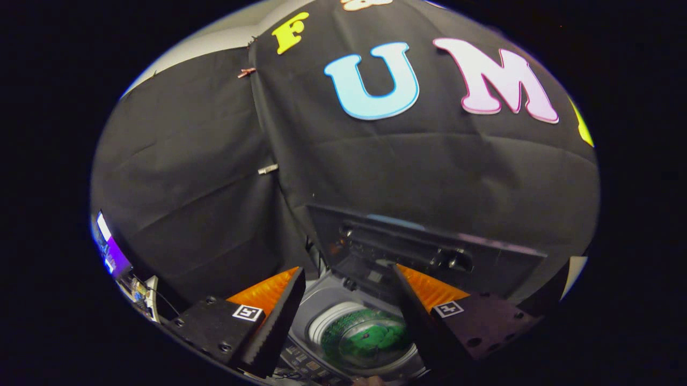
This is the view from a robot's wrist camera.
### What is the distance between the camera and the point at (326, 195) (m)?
0.808 meters

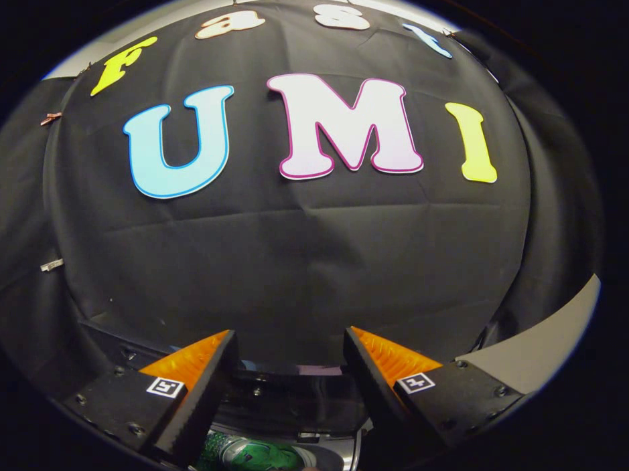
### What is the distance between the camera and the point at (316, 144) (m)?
0.437 meters

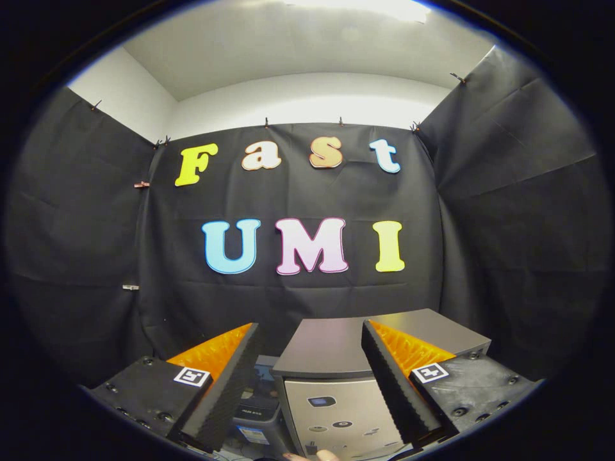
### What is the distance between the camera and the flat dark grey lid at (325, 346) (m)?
0.338 meters

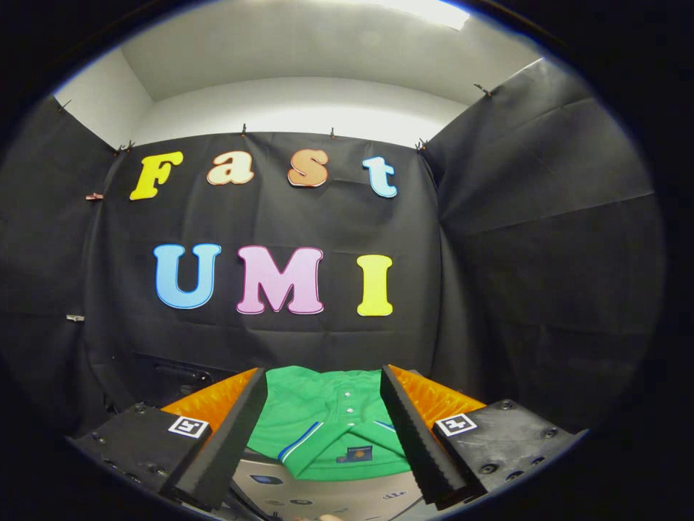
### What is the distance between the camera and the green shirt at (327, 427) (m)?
0.247 meters

